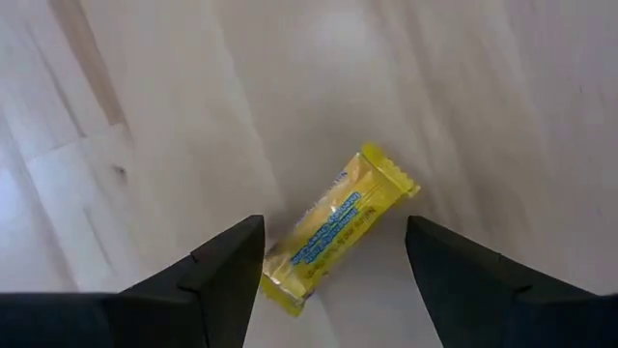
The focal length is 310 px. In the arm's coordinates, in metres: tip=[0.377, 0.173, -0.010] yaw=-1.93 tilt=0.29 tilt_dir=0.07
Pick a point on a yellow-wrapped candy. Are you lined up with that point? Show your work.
Yellow-wrapped candy: at (372, 183)
Where the gripper would land: (340, 231)
Gap right in the image ~ 0.010 m
Gap up in the image ~ 0.018 m
Image right, in the arm's axes = (cos(yaw), sin(yaw)) = (cos(-1.93), sin(-1.93)) = (-0.352, -0.936)
Image up, in the arm's axes = (-sin(yaw), cos(yaw)) = (0.936, -0.352)
Move = gap right * image right + gap up * image up = 0.010 * (-0.352, -0.936) + 0.018 * (0.936, -0.352) = (0.013, -0.016) m
Goal = tip + move = (0.377, 0.173) + (0.013, -0.016) = (0.390, 0.157) m
Length of the move = sqrt(0.013**2 + (-0.016)**2) = 0.021 m
Lined up (within 0.02 m)? 0.021 >= 0.02, so no
